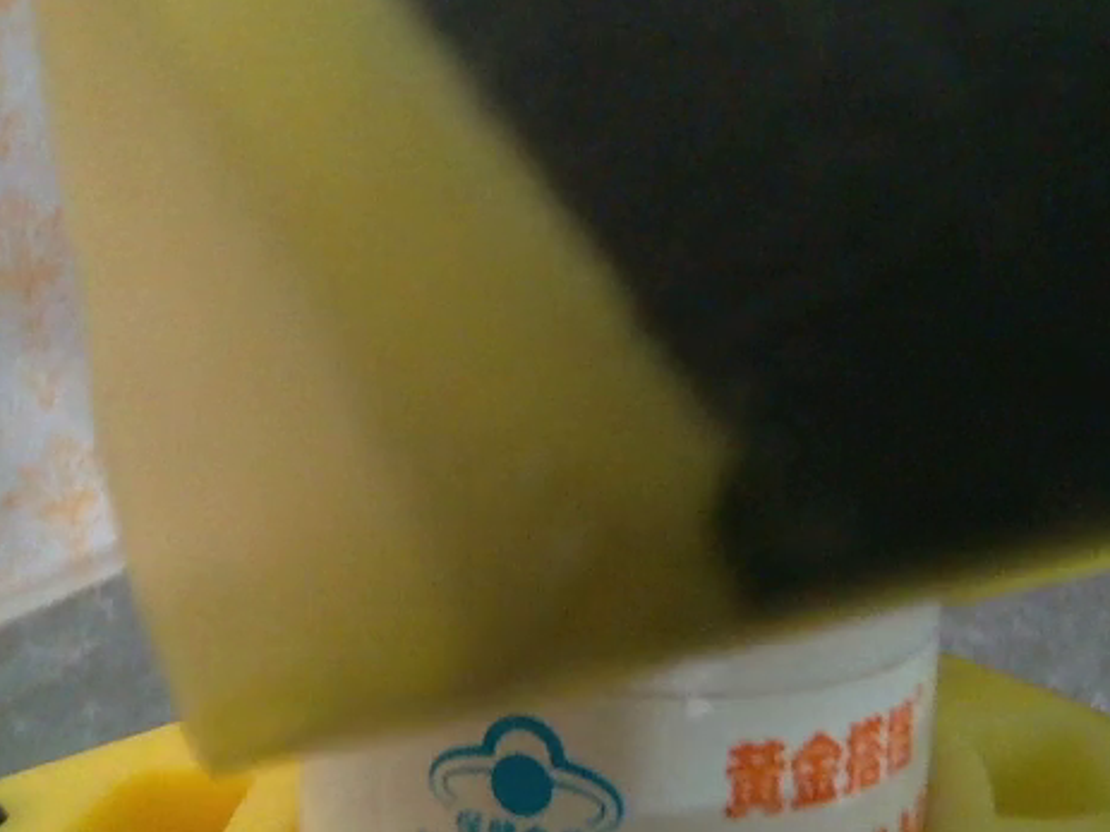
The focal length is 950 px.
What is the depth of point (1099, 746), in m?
0.068
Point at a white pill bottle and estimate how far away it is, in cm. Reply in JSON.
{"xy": [749, 780], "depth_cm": 5.3}
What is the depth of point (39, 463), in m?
0.468
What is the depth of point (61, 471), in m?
0.478
